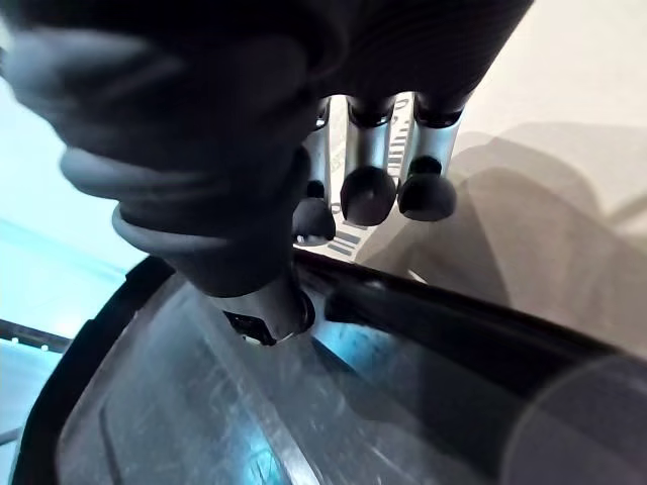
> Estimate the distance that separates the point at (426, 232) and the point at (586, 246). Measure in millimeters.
58 mm.
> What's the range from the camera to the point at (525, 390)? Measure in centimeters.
11.2 cm.
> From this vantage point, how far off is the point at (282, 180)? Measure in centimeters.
6.3 cm.
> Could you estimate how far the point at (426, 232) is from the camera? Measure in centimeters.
14.5 cm.
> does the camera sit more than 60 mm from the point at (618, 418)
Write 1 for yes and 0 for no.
1
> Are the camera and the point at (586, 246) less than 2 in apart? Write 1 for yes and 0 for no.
0
